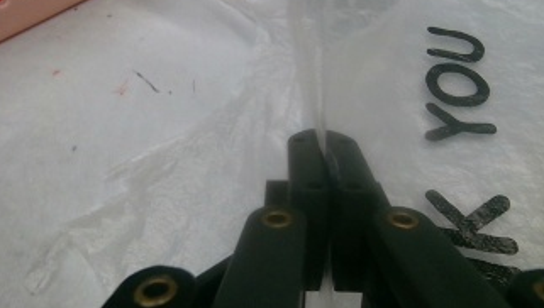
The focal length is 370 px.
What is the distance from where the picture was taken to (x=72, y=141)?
16.6 cm

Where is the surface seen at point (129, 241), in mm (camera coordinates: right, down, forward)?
(-50, 31, 133)

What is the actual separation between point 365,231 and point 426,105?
9.9 cm

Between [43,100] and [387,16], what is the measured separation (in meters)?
0.181

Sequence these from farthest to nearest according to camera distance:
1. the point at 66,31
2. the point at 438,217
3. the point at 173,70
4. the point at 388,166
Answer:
1. the point at 66,31
2. the point at 173,70
3. the point at 388,166
4. the point at 438,217

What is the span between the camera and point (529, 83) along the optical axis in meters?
0.157

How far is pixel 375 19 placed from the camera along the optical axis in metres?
0.193

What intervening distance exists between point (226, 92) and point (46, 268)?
99 millimetres

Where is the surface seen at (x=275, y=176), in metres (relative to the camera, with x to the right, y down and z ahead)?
(0.001, 0.008, 0.137)

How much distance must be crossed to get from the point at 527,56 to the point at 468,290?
0.160 m

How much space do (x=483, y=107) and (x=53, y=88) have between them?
20.3 cm

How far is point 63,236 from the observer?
0.136 metres

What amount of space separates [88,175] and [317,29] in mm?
129

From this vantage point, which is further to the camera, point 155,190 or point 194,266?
point 155,190

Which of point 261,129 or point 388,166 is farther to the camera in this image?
point 261,129

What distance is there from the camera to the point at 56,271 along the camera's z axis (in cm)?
12.8

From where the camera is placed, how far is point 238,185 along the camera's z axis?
0.142m

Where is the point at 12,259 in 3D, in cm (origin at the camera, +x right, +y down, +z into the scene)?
(-9.1, 3.7, 13.3)

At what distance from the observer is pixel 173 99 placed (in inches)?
6.91

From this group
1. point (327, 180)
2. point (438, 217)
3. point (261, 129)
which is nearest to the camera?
point (327, 180)

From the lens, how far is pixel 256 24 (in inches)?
8.03

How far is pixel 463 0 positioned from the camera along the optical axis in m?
0.197

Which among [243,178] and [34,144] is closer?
[243,178]
